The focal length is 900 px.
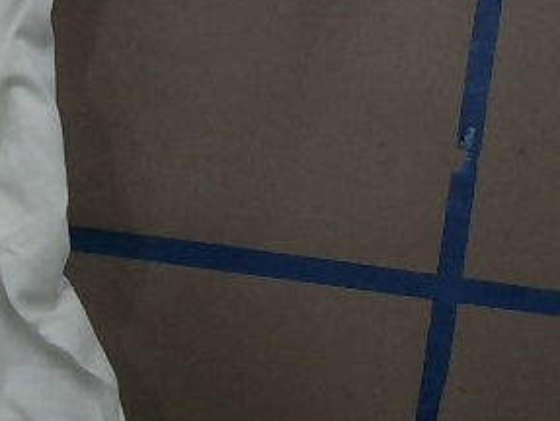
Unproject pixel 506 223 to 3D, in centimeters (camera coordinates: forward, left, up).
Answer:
(35.7, -8.9, -0.5)

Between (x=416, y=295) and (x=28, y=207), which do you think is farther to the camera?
(x=416, y=295)

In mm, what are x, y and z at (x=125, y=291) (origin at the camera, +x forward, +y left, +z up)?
(352, 60, -31)

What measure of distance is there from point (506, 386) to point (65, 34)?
220mm

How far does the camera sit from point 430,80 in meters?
0.350

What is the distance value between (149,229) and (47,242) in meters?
0.043

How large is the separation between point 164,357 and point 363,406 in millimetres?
80

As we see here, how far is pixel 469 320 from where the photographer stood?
0.359m

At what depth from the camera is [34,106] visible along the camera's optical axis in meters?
0.328

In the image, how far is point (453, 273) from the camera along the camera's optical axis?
1.172 feet

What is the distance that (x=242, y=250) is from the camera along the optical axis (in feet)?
1.157

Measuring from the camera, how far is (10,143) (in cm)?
32.8

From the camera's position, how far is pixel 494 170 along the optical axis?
35.5 centimetres

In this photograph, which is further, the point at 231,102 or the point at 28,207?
the point at 231,102

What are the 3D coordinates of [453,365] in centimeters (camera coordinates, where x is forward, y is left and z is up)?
(36.0, -6.8, -6.0)

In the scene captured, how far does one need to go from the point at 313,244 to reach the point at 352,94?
0.061 metres

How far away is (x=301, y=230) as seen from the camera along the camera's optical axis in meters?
0.353

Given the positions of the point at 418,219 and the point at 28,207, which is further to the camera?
the point at 418,219

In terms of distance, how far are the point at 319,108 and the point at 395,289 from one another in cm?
7.7

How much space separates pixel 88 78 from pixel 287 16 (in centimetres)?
8.1

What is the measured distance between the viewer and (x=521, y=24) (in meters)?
0.350
